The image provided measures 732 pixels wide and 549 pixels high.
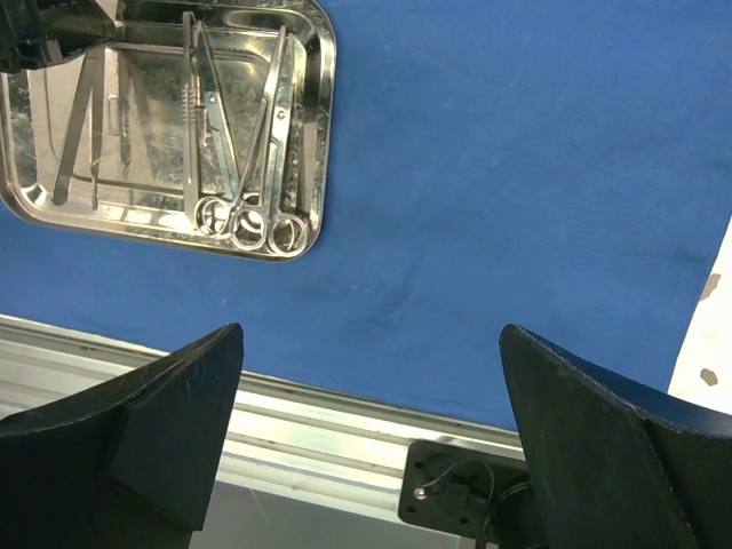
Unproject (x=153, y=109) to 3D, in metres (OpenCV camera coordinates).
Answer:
(-0.149, -0.116, 0.300)

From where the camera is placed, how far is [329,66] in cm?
26.9

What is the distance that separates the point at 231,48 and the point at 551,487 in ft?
0.964

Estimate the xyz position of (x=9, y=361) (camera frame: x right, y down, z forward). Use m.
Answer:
(-0.317, 0.070, 0.385)

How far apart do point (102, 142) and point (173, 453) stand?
29.3 cm

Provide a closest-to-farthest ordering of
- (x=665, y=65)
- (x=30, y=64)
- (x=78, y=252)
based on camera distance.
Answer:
(x=30, y=64) → (x=665, y=65) → (x=78, y=252)

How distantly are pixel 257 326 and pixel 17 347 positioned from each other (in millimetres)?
225

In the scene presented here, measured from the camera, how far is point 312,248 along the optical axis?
307mm

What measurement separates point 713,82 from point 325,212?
231 mm

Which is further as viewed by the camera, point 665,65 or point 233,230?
point 233,230

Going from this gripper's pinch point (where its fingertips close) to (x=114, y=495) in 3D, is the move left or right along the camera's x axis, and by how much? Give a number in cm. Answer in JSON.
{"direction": "left", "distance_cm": 4.4}

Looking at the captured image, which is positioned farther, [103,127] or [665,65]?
[103,127]

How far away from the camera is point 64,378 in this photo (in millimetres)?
379

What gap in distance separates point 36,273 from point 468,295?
335mm

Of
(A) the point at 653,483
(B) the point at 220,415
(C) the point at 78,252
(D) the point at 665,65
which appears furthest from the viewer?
(C) the point at 78,252

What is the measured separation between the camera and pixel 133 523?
0.083 meters

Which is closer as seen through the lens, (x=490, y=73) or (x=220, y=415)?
(x=220, y=415)

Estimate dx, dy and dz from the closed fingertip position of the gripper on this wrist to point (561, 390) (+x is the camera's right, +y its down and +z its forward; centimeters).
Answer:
(4.4, 0.7, -4.7)

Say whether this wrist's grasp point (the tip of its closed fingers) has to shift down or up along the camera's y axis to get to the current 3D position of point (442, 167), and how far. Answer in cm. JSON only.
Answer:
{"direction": "up", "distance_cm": 8.8}

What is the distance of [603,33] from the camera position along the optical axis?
0.792 feet

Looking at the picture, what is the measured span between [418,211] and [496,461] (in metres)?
0.191

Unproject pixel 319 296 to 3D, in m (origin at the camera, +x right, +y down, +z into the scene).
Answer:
(-0.039, 0.011, 0.316)

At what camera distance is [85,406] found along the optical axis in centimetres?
8.0

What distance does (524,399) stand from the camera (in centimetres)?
12.7

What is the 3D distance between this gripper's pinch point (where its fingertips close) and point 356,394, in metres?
0.193

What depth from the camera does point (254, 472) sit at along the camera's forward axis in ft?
1.212

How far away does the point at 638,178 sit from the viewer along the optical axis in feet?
0.850
